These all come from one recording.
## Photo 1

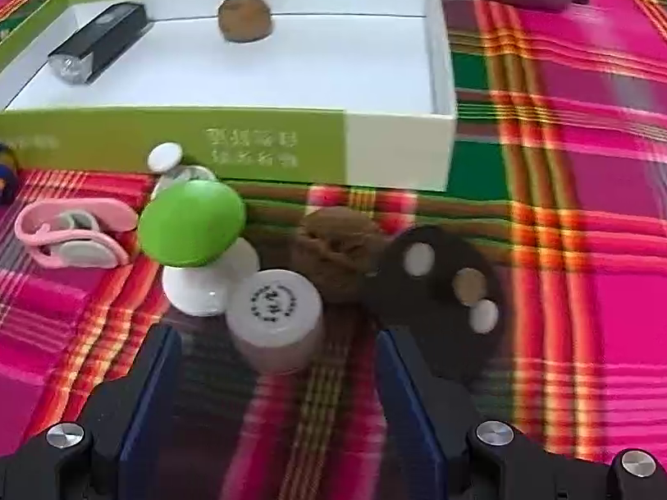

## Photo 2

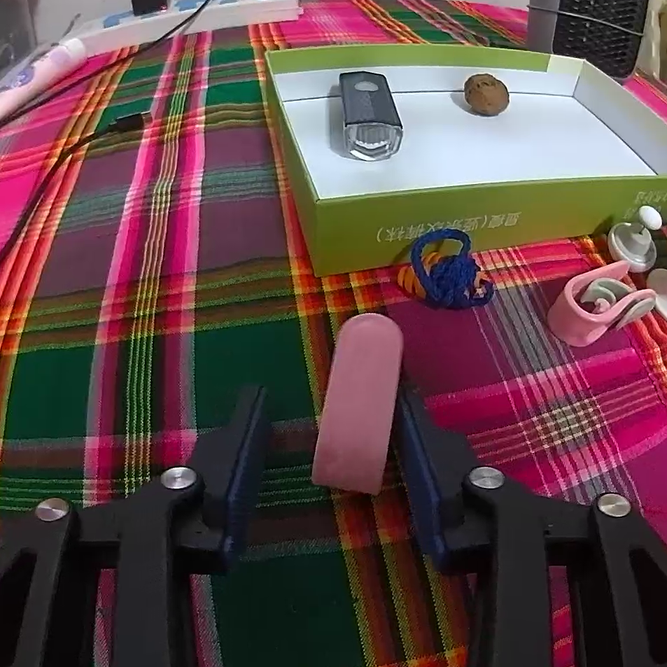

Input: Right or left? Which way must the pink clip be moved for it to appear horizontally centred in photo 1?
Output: right
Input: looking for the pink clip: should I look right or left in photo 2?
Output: right
